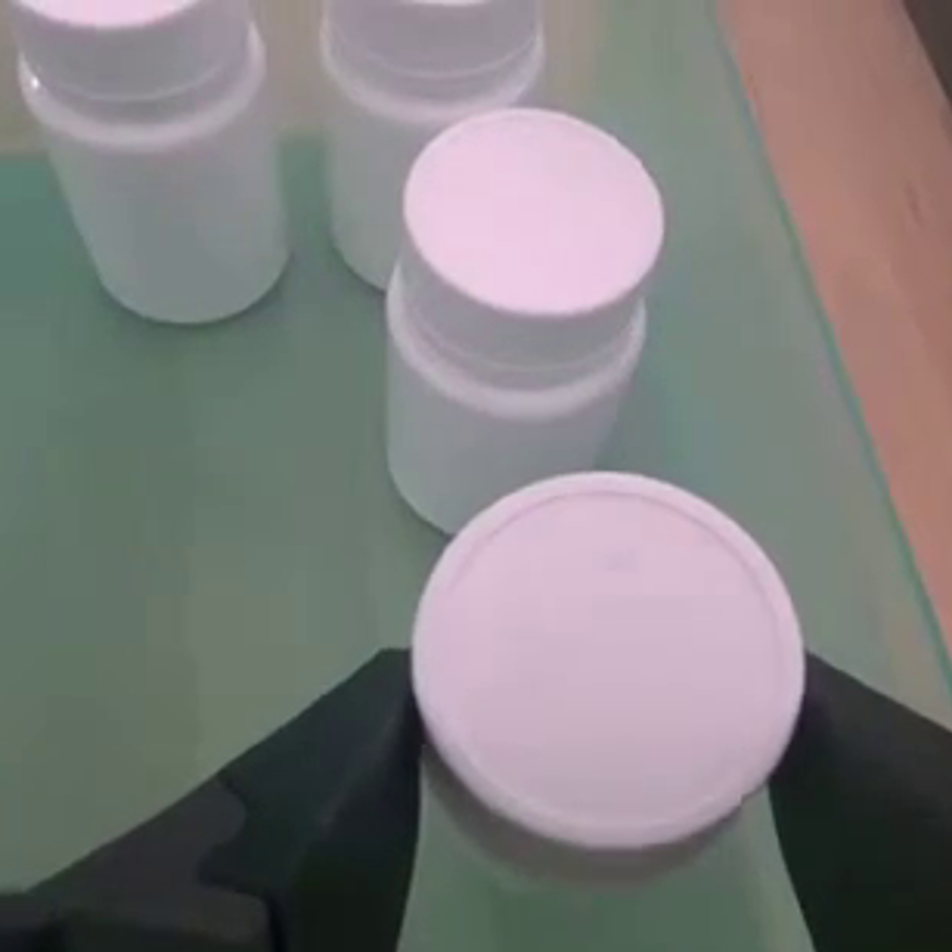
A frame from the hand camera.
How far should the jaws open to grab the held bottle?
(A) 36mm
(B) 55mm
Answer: (A)
